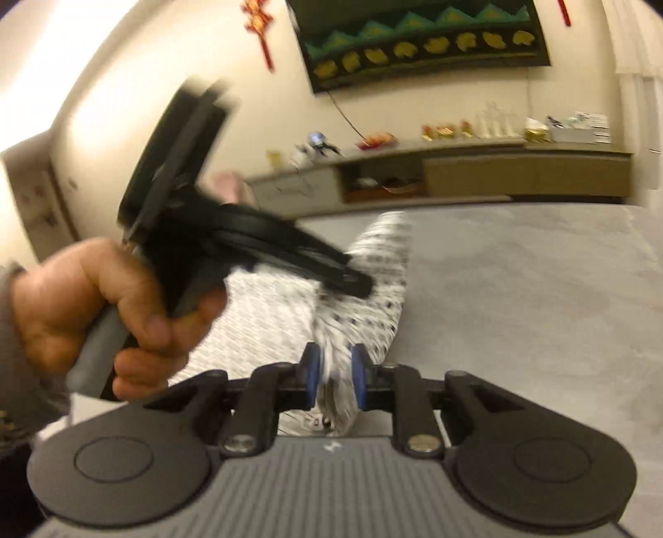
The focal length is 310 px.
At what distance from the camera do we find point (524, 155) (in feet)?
3.79

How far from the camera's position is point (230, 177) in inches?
88.11

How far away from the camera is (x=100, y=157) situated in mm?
2722

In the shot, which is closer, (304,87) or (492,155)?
(492,155)

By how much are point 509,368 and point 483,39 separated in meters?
1.73

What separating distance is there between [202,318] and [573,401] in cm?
26.7

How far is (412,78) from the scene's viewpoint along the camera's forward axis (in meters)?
1.44

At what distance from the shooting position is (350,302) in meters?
0.20

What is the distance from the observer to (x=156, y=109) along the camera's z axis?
2134 millimetres

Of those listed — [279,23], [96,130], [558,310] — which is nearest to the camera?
[558,310]

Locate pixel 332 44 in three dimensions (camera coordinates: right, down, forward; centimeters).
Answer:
(-0.8, -141.4, 139.5)

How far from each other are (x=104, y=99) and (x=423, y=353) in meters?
3.86

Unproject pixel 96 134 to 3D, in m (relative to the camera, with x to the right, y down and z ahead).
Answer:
(-2.795, -1.811, 2.538)

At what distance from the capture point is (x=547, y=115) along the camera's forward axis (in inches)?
48.85

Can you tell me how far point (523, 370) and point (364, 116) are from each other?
6.059 feet

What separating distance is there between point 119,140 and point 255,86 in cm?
186.5

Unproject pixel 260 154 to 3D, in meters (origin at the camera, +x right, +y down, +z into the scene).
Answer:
(-0.533, -0.979, 2.093)

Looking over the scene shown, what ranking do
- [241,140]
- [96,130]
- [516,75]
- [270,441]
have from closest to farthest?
[270,441] → [516,75] → [241,140] → [96,130]

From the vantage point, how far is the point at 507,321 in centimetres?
27.1

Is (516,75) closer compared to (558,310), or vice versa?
(558,310)

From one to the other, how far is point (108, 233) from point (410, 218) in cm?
445.8

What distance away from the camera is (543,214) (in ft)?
1.45

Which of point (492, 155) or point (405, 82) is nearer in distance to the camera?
point (492, 155)
